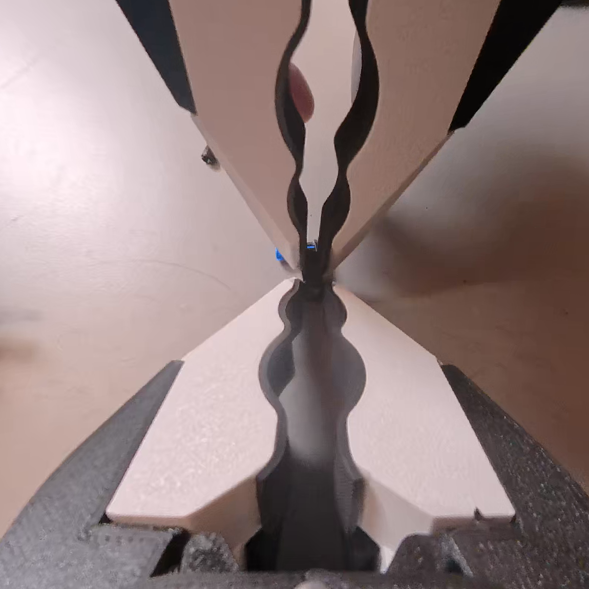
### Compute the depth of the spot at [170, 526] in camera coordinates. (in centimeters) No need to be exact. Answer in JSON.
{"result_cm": 6}

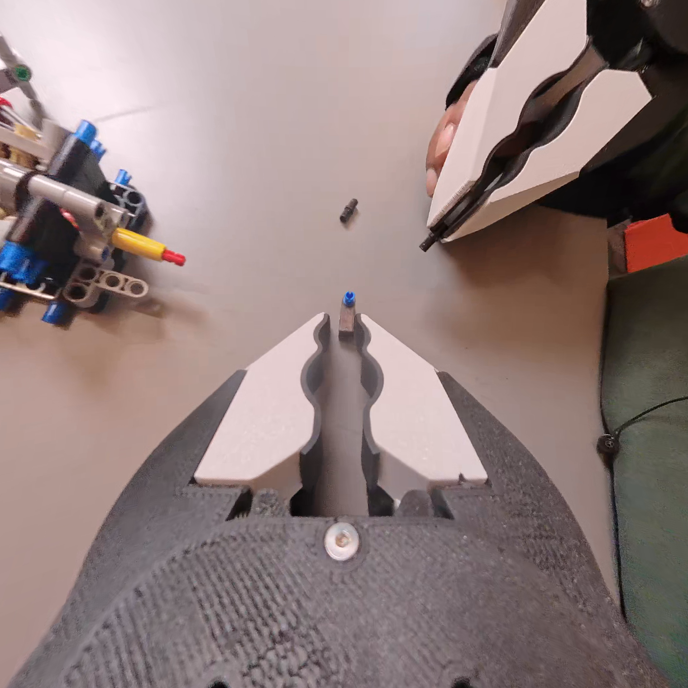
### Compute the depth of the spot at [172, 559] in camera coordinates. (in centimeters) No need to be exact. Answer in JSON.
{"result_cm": 5}

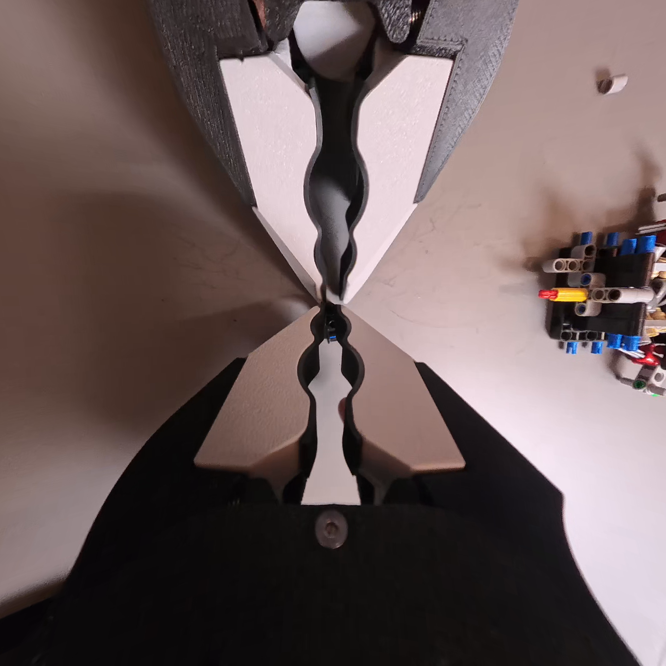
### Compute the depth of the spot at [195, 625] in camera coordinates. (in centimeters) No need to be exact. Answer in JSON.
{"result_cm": 4}

